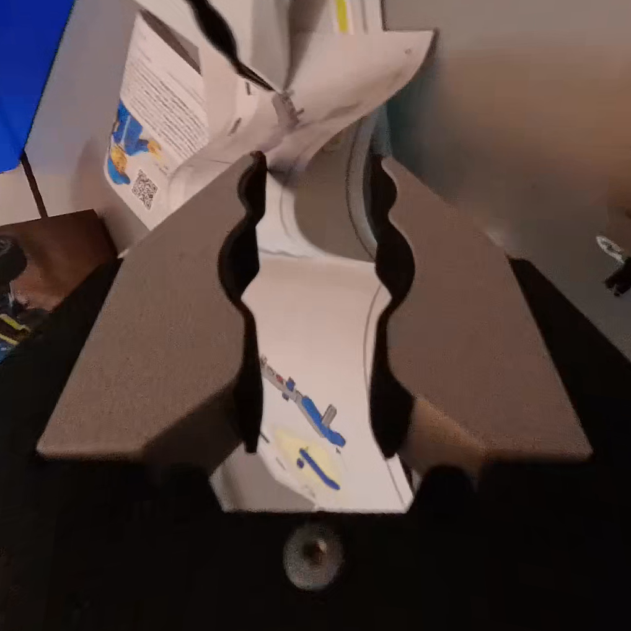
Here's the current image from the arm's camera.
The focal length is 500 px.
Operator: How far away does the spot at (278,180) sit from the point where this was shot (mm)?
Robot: The spot at (278,180) sits about 144 mm away.
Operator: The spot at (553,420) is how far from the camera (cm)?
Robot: Roughly 7.2 cm.
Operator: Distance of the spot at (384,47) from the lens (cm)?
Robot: It's about 15.0 cm away.
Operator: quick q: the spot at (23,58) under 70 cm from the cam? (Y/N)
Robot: Y
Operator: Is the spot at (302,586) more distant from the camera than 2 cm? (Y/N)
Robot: Y
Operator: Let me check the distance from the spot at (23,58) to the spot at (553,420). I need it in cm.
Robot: approx 39.6 cm
